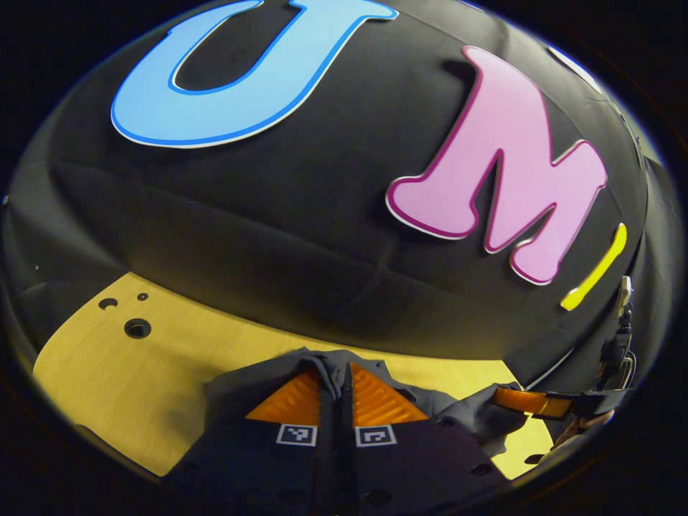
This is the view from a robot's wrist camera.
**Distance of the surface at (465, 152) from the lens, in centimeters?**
18.5 centimeters

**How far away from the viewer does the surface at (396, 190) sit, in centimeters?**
21.2 centimeters

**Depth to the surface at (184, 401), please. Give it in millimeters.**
198 millimeters

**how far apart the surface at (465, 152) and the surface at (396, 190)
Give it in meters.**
0.088 meters

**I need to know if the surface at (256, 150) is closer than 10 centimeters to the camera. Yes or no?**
no

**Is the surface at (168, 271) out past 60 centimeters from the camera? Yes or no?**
no

